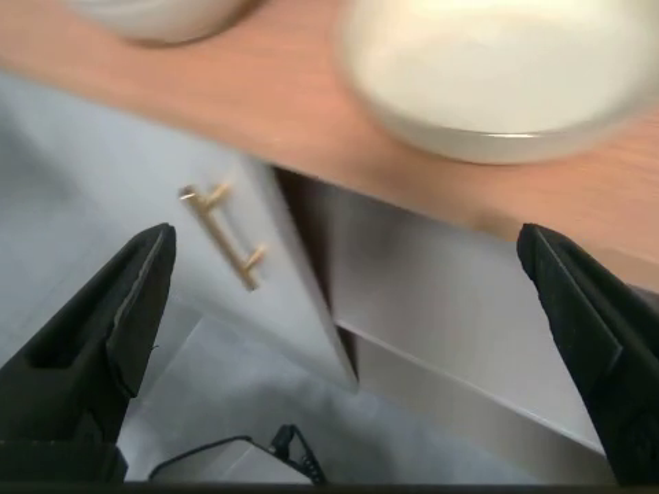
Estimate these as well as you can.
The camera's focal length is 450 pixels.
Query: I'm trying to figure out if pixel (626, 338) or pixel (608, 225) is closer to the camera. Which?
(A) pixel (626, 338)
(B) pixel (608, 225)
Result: (A) pixel (626, 338)
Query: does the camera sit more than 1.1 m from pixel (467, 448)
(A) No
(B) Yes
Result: (A) No
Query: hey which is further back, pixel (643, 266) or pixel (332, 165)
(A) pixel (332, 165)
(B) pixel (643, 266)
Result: (A) pixel (332, 165)
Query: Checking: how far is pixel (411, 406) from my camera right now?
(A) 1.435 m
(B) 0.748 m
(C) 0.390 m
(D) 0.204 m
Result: (B) 0.748 m
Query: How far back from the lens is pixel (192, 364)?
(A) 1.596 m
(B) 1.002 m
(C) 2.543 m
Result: (B) 1.002 m
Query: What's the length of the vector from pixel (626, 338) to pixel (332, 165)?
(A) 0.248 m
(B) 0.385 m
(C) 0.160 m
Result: (C) 0.160 m
